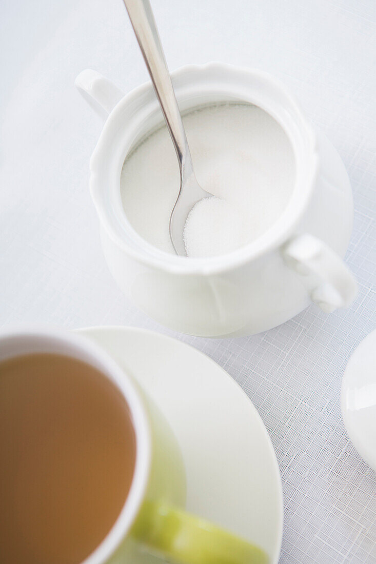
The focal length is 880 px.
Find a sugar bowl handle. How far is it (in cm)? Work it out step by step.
Position in the image: (320, 272)
Opposite edges: (293, 238), (349, 305)
Size in the image = sqrt((349 - 293)^2 + (305 - 238)^2) = 87 px
True size: about 3.5 cm
Distance from the camera = focal length * true size / size in the image = 880 * 3.5 / 87 = 35.4 cm
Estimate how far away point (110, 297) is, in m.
0.47
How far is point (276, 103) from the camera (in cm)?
37.9
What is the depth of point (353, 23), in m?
0.48
